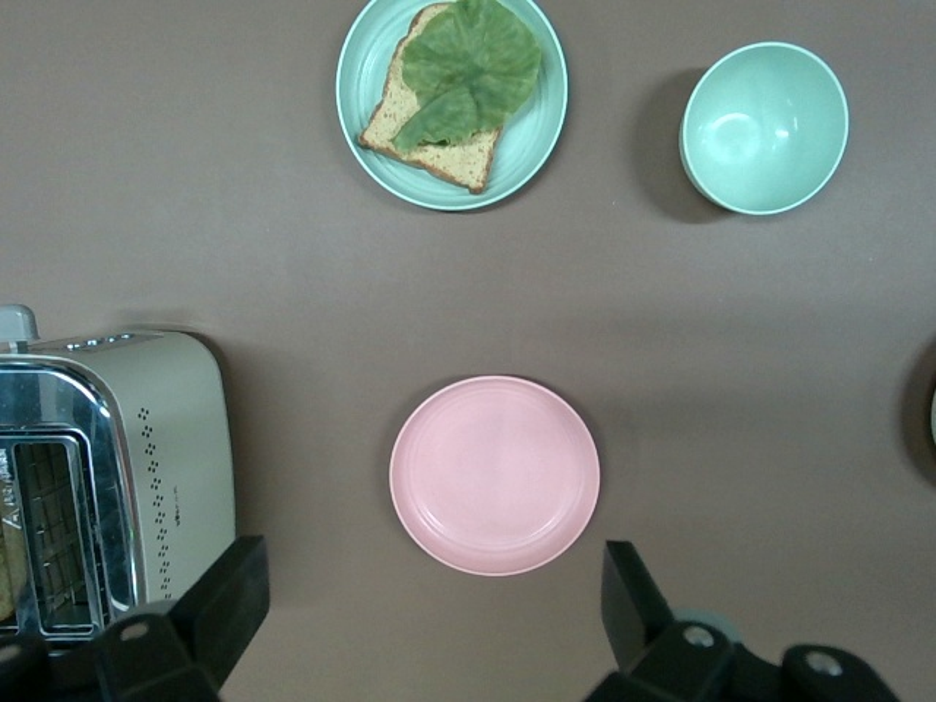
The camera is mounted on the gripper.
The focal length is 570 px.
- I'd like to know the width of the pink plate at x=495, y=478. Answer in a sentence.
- The real width of the pink plate at x=495, y=478 is roughly 20.1 cm.
